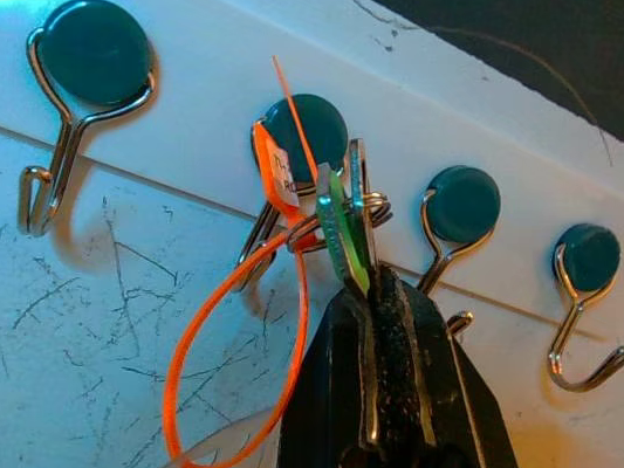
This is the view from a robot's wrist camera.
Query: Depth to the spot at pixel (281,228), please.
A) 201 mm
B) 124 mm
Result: B
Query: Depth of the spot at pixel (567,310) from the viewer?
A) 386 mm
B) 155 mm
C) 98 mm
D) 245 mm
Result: B
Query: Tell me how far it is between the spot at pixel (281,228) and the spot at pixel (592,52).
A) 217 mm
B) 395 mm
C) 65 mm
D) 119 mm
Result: D
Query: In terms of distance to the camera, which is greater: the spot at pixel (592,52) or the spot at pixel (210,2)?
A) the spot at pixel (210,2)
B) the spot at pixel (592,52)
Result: B
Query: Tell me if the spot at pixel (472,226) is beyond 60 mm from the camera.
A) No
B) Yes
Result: B
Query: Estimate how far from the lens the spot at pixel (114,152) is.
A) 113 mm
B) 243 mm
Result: A
